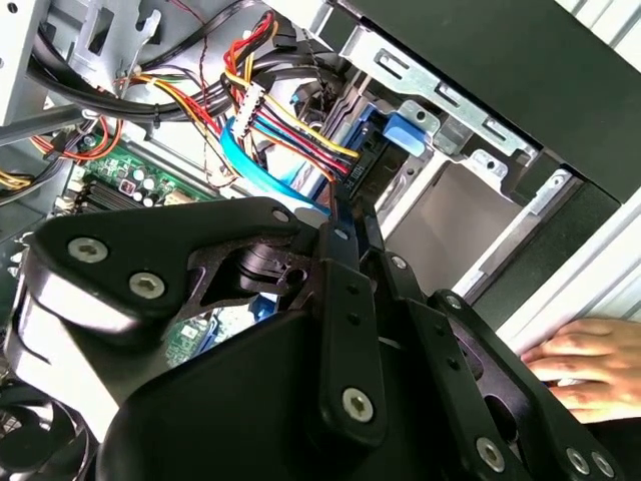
which one closer to camera, the point at (474, 190) or the point at (314, 381)?
=> point at (314, 381)
Measure the straight-line distance from the point at (307, 14) to the point at (600, 115). I need it in m. Digits only.
=> 0.108
What's the 3D distance the point at (93, 135) to the point at (334, 210)? I need it in m. Digits only.
=> 0.251
In three-dimensional space, how far apart are the point at (622, 249) and the point at (314, 381)? I need it in m. Digits only.
=> 0.396
What's the distance to the point at (93, 135) from the camera position? I need it in m. Digits only.
=> 0.299
From the camera, how far is the point at (307, 14)? I need it in m. Digits only.
=> 0.131
What distance is the point at (334, 210) from the camera at? I need it in m. Digits only.
=> 0.135
depth of the point at (600, 115)
I need it in m. Digits only.
=> 0.138
